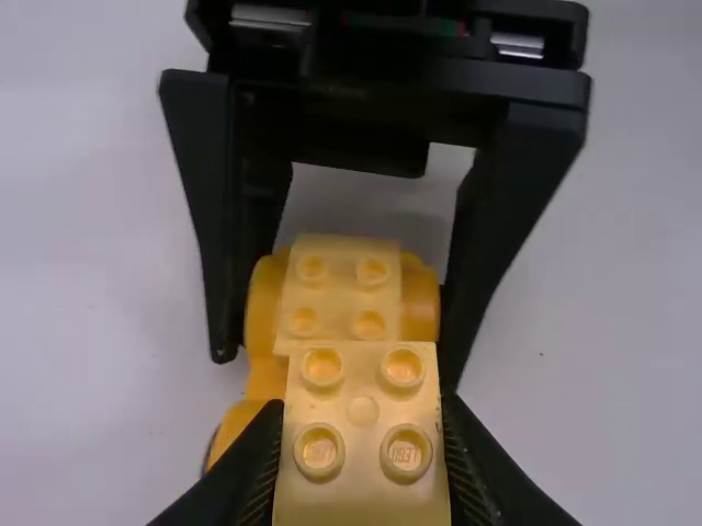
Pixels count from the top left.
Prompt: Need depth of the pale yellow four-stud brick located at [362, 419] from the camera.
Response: Close to 0.087 m.

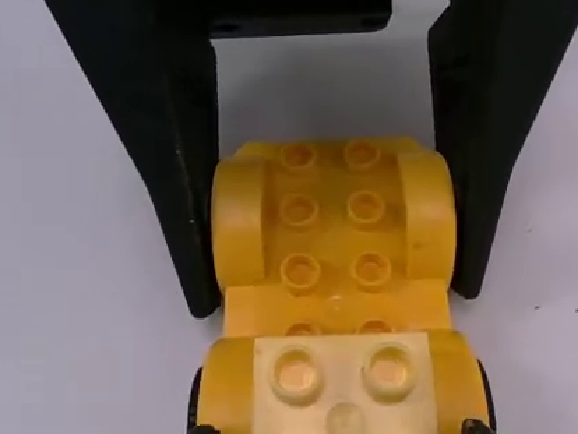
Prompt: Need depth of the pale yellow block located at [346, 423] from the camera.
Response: Close to 0.091 m.

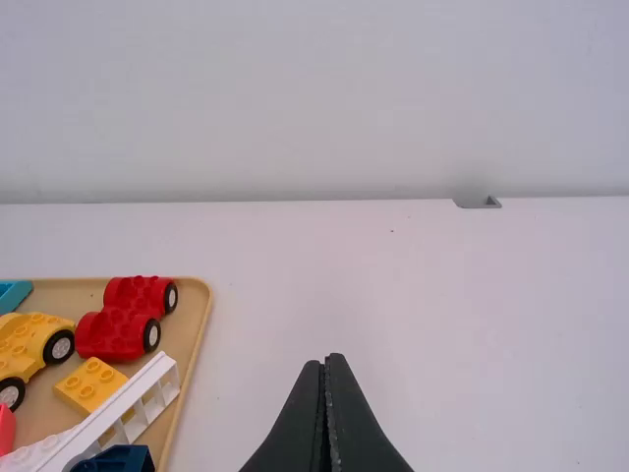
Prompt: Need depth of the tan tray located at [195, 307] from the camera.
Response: Close to 0.369 m.

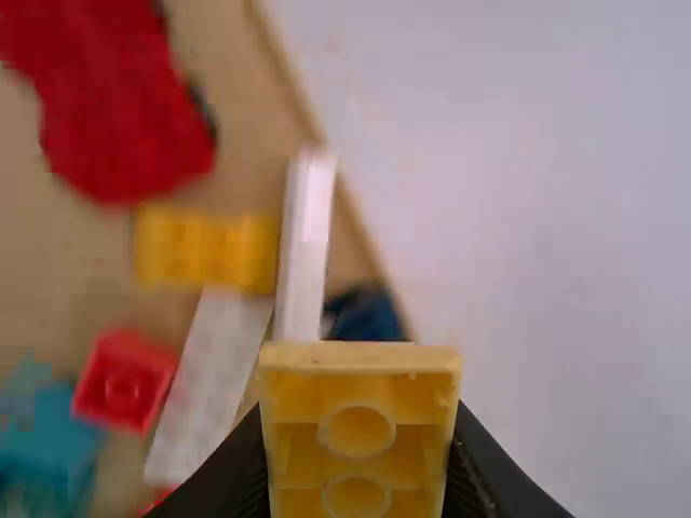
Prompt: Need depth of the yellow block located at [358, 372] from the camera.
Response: Close to 0.066 m.

